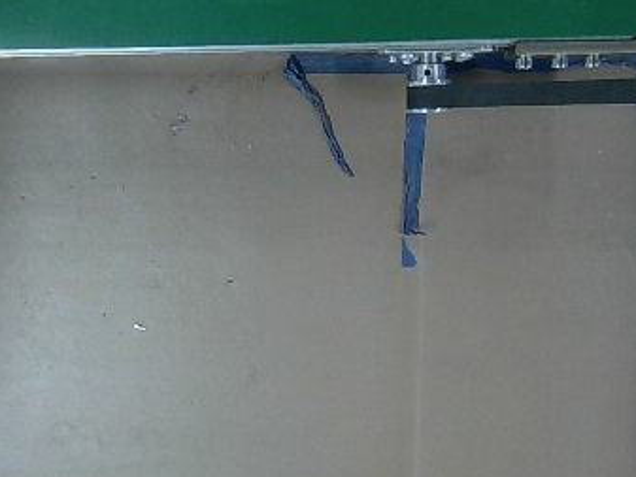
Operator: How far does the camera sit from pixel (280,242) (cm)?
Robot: ~45 cm
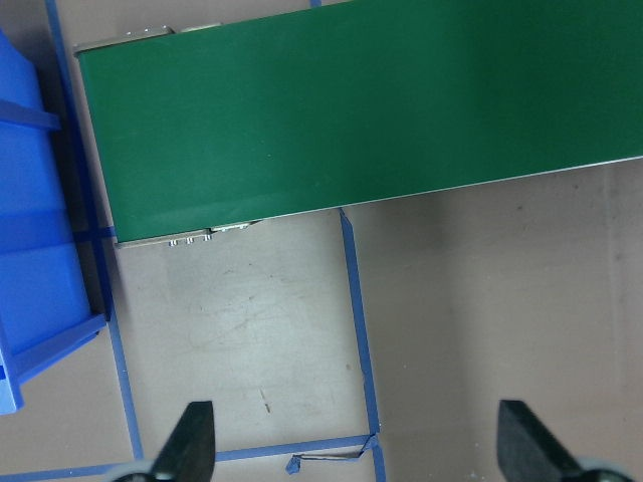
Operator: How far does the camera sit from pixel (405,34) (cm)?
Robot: ~35 cm
